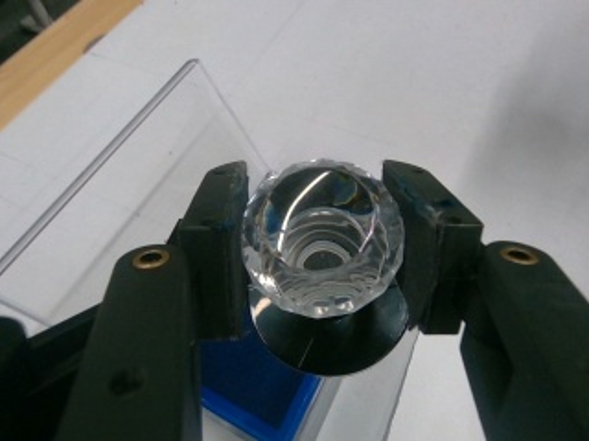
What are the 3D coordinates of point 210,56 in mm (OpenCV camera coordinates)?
(-72, -141, 341)

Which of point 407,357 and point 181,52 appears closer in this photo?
point 407,357

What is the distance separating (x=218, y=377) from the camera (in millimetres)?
194

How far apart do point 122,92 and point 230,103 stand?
0.093 meters

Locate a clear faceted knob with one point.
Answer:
[323, 241]

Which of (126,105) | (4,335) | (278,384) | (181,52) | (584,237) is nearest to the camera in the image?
(4,335)

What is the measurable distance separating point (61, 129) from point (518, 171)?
33.3cm

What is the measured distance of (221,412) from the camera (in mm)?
186

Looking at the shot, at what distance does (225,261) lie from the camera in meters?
0.082

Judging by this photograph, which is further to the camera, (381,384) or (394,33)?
(394,33)

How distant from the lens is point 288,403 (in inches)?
7.32

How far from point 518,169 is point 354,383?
0.174 meters

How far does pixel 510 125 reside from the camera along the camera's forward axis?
279 millimetres

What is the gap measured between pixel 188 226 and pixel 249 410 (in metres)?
0.137

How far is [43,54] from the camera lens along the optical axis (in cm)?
38.9

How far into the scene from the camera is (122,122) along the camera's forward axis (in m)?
0.309

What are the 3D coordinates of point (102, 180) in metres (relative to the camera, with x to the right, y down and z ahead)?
(-0.112, -0.023, 0.233)

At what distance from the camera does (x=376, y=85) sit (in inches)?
12.16
